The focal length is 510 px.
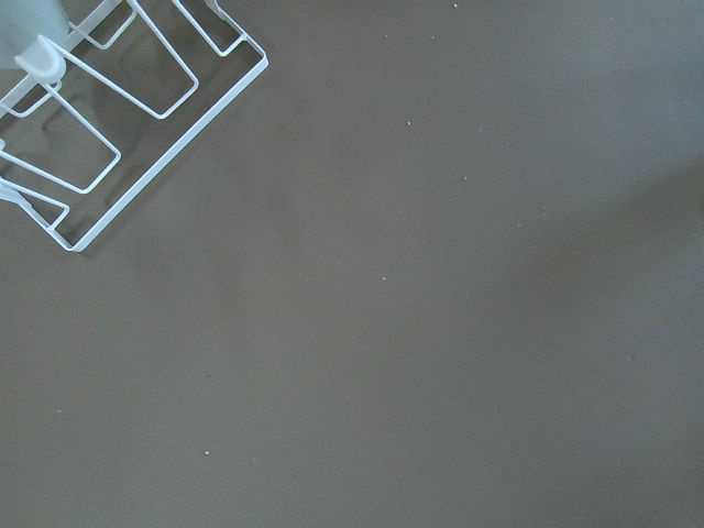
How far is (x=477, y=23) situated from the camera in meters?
0.440

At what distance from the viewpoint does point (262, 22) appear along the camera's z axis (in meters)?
0.438

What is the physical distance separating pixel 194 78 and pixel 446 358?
1.022ft

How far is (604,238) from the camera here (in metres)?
0.431

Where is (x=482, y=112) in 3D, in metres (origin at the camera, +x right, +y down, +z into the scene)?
(0.110, -0.131, 0.436)

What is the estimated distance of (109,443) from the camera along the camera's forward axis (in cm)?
41.9

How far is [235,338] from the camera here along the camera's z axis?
16.69 inches

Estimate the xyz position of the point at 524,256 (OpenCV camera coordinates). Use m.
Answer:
(0.144, -0.009, 0.430)

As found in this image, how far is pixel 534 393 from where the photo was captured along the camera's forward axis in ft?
1.389

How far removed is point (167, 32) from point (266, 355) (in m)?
0.288

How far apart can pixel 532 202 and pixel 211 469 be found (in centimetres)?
34.6

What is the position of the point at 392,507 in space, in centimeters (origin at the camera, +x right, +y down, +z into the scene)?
(3.2, 19.7, 41.8)

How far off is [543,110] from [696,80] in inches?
5.38

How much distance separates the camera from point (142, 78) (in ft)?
1.423

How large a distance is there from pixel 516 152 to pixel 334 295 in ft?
0.642

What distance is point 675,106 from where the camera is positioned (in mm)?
438

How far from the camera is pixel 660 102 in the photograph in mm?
438

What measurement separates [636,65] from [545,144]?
107mm
